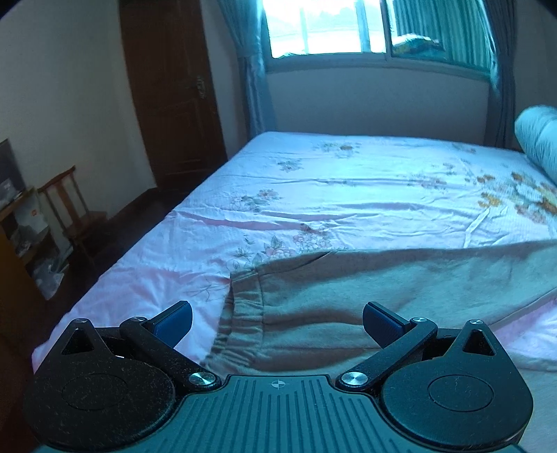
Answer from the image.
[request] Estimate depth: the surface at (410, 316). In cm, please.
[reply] approx. 32.5 centimeters
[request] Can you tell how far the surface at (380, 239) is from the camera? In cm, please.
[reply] approx. 49.9 centimeters
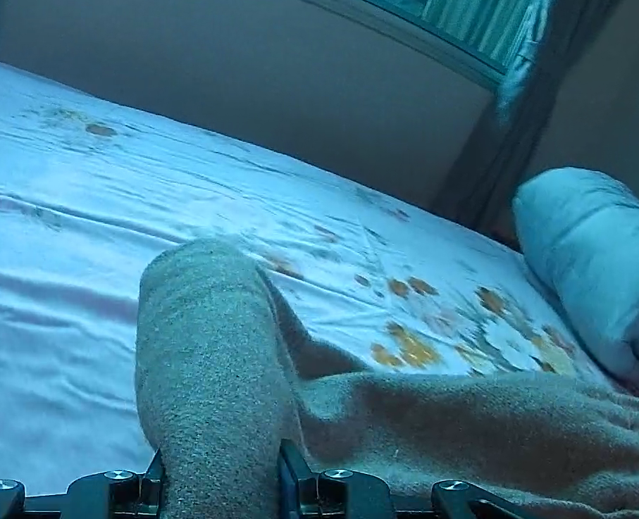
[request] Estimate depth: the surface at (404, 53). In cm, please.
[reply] approx. 155.0 centimeters
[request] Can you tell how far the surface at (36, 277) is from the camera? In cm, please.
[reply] approx. 43.3 centimeters
